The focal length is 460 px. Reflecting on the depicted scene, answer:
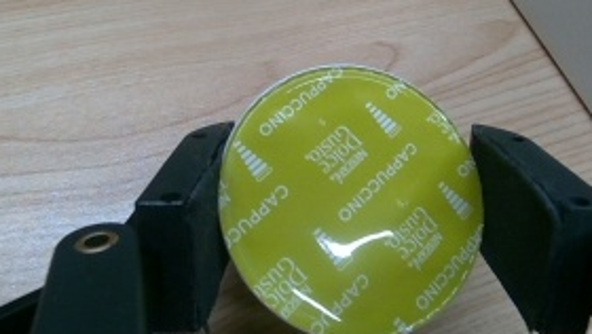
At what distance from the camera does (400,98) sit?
0.264 ft

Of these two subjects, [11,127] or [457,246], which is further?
[11,127]

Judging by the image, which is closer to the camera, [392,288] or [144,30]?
[392,288]

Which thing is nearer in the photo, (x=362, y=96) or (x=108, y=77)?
(x=362, y=96)

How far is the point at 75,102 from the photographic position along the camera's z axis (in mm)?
130

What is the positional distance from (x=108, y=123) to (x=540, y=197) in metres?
0.11

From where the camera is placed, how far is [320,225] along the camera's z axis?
7.4cm

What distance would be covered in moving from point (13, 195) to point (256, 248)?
0.08 m

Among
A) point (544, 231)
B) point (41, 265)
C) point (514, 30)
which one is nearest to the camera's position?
point (544, 231)

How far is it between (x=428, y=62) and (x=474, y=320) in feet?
0.27

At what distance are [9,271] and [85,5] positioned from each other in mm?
85

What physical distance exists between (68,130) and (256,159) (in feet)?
0.25

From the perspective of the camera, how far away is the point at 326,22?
154 millimetres

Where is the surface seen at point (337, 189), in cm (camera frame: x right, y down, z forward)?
(0.7, 0.4, 7.5)

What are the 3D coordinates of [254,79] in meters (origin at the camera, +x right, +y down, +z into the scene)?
(-0.013, -0.027, 0.140)

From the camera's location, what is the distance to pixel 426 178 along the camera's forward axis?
78mm

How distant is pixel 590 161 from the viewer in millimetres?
140

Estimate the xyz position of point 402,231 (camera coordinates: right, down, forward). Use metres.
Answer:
(0.018, 0.010, 0.076)

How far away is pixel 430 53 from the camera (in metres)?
0.15

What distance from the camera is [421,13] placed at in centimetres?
16.1

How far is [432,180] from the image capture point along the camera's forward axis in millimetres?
78

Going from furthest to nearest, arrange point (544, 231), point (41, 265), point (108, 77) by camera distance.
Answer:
point (108, 77) → point (41, 265) → point (544, 231)
